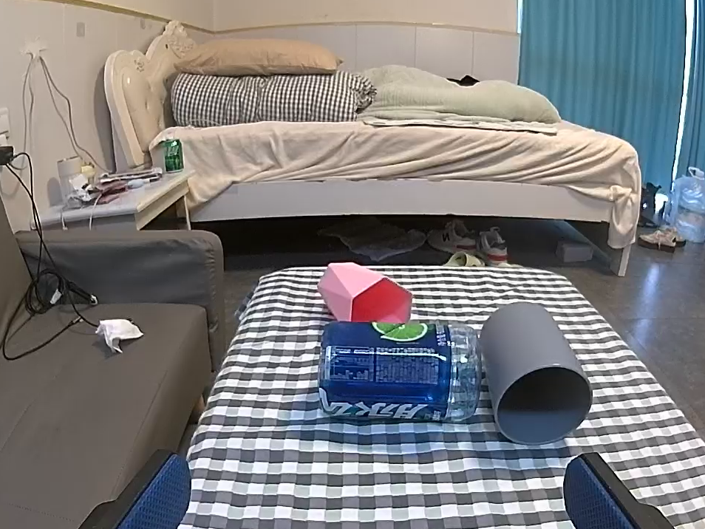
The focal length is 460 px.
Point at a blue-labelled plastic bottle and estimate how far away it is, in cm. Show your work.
Position in the image: (378, 371)
Edges: (319, 371), (479, 371)
Size in pixels = 479 - 319 = 160 px
True size ~ 11.0 cm
Depth = focal length * true size / size in pixels = 460 * 11.0 / 160 = 31.6 cm
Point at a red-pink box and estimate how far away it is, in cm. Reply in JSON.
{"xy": [354, 291], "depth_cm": 39.3}
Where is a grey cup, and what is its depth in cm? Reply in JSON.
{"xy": [539, 385], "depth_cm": 33.9}
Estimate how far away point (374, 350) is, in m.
0.303
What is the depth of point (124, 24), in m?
1.386
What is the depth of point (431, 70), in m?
2.767
